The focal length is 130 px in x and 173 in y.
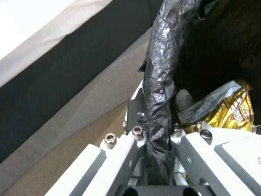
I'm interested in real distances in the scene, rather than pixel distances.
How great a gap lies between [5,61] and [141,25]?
336 mm

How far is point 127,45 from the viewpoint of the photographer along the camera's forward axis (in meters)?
0.410

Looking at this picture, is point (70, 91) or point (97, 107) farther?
point (97, 107)

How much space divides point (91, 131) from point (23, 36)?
0.356m

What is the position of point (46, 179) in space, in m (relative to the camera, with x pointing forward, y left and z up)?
(0.461, 0.298, -0.213)

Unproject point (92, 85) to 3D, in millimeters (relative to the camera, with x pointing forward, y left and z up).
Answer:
(421, 121, 35)

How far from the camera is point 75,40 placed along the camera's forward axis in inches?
11.77

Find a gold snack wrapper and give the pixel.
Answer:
(231, 108)

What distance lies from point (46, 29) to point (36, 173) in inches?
16.98

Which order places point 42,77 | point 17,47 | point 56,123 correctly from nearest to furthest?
point 17,47 → point 42,77 → point 56,123

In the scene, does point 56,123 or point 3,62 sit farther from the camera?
point 56,123

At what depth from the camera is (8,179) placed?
44.4 cm

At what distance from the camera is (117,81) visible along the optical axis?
46.1 centimetres

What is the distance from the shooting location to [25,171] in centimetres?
47.7

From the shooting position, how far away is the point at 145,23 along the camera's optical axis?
41.5 centimetres

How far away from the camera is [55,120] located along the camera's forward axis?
1.412ft

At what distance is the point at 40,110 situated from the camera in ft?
1.066

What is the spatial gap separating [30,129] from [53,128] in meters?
0.110
